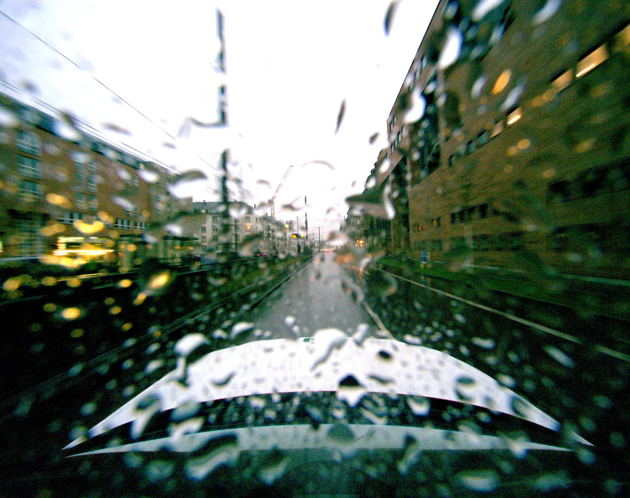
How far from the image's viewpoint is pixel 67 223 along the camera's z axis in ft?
103

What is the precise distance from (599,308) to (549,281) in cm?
575

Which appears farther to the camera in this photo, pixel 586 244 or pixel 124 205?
pixel 124 205

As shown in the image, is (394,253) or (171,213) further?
(171,213)

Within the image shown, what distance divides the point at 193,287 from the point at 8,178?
3877 cm

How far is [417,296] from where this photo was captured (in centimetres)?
781

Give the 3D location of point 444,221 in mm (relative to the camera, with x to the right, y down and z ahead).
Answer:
(10458, -2164, 19638)

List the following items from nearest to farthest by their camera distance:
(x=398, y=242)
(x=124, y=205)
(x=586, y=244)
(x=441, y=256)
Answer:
(x=586, y=244) → (x=441, y=256) → (x=398, y=242) → (x=124, y=205)

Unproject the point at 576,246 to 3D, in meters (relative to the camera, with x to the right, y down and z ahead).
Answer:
(10.04, -0.04, 9.22)

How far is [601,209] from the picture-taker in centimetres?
829

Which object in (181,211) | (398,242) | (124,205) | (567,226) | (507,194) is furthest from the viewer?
(181,211)

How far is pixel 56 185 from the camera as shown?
30185 mm

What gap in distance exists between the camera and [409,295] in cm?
790

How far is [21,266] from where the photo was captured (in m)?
12.5

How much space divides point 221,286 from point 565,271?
13.0 m

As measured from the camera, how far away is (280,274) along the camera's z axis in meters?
12.9

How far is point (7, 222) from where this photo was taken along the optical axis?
25399 millimetres

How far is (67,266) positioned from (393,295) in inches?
713

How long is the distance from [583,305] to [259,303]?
8328 millimetres

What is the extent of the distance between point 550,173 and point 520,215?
2.29 meters

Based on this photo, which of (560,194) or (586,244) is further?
(560,194)

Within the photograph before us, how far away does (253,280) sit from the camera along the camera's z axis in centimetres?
824

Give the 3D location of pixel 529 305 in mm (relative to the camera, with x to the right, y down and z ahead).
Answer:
(5660, 1531, 6367)
